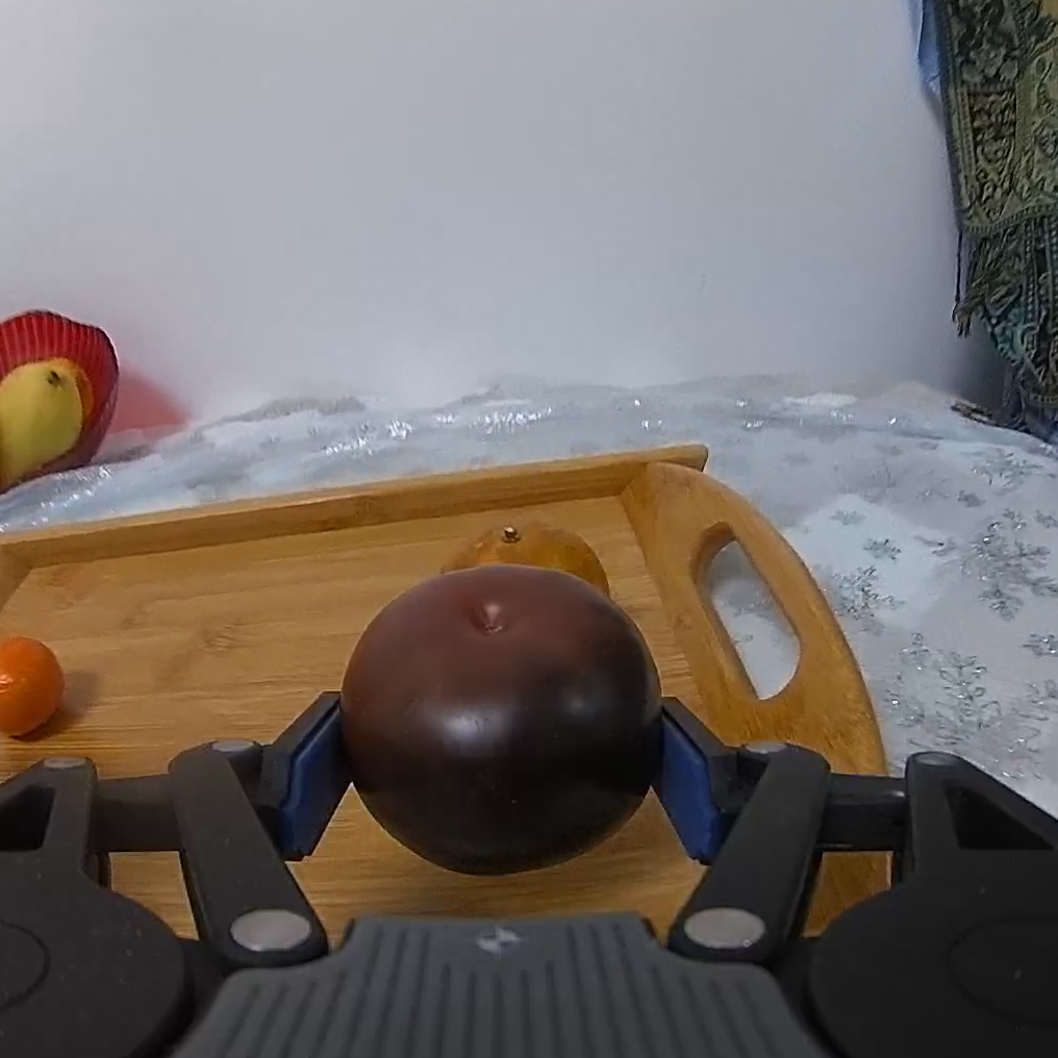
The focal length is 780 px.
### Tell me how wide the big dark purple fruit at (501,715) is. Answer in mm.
Approximately 53 mm.

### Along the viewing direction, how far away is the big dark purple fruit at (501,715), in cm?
Approximately 11.2 cm.

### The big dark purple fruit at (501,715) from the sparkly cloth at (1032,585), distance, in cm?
Approximately 27.5 cm.

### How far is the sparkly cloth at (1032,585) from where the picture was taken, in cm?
Approximately 27.2 cm.

